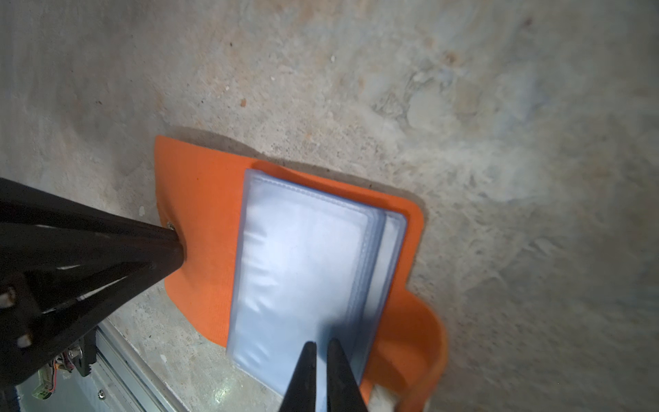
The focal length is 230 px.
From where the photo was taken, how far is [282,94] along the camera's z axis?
0.099 m

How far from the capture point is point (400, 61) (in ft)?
0.250

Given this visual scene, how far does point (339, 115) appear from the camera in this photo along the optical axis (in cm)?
8.9

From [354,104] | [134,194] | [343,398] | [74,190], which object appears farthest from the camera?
[74,190]

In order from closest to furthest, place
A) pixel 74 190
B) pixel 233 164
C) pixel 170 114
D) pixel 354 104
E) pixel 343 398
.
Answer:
pixel 343 398, pixel 354 104, pixel 233 164, pixel 170 114, pixel 74 190

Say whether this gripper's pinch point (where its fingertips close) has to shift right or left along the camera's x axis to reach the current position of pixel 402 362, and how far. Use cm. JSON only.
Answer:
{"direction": "right", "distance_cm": 3.3}

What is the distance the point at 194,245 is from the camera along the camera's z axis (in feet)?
0.441

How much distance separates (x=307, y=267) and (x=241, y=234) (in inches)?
1.52

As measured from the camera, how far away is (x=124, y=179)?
17.2 cm

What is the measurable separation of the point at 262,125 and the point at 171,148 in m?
0.065

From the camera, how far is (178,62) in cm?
12.5

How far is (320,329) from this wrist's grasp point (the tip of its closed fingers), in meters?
0.009

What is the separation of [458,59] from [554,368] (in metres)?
0.092

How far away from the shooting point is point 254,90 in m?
0.105

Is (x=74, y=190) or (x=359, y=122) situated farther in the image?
(x=74, y=190)

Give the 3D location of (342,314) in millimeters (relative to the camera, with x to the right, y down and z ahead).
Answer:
(10, 34, 92)

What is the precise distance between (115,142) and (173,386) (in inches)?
7.16

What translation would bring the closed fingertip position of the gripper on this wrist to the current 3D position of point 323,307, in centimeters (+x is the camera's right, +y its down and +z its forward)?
(0.3, -1.8, 0.1)

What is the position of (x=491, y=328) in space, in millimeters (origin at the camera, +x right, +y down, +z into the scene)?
(57, 33, 76)

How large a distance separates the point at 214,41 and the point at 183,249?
10.5cm

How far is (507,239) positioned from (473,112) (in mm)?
37

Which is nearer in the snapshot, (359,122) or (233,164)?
(359,122)

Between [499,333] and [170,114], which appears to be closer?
[499,333]

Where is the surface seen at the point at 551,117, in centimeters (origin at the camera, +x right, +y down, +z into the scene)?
(6.2, -2.6, 6.2)

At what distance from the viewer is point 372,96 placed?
0.269ft

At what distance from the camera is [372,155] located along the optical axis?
0.279 feet

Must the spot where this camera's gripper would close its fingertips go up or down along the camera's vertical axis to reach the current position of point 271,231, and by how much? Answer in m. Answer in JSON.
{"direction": "up", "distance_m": 0.046}
